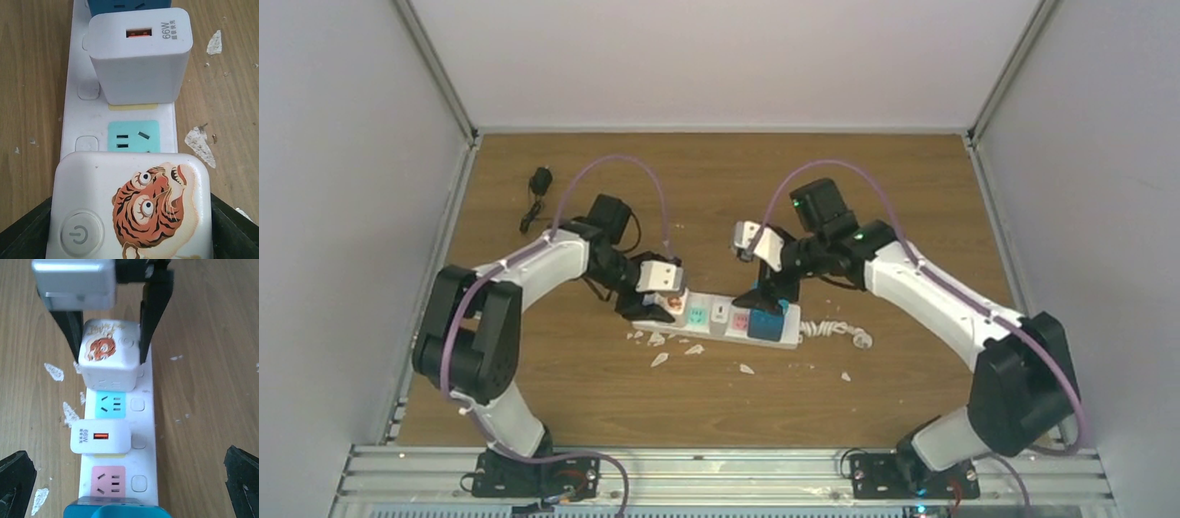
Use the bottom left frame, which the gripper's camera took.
- From the camera, how far is the spot at pixel <65, 489>?
[a] 233 millimeters
[b] 441 millimeters
[c] 837 millimeters
- a
- How far off is the spot at pixel <116, 342> from whoever took this picture?
[a] 140 millimeters
[b] 289 millimeters
[c] 201 millimeters
- c
- Work out how far the spot at pixel <13, 417> is from the camera's viewpoint.
[a] 897 millimeters
[b] 140 millimeters
[c] 260 millimeters
[d] 483 millimeters
- c
- Find the real distance, not the image one, between the spot at pixel <65, 489> and the spot at pixel <85, 359>.
[a] 147 millimeters
[b] 97 millimeters
- a
- Seen from the camera, which is farther off, the spot at pixel <136, 288> or the spot at pixel <64, 415>?
[a] the spot at pixel <136, 288>
[b] the spot at pixel <64, 415>
- a
- Which is closer to the camera if you compare the spot at pixel <8, 402> and the spot at pixel <85, 359>?
[a] the spot at pixel <85, 359>
[b] the spot at pixel <8, 402>
- a
- I'd like to know the distance between the spot at pixel <64, 415> and the spot at pixel <8, 402>.
[a] 325 millimeters
[b] 156 millimeters
[c] 75 millimeters
[d] 36 millimeters
- c
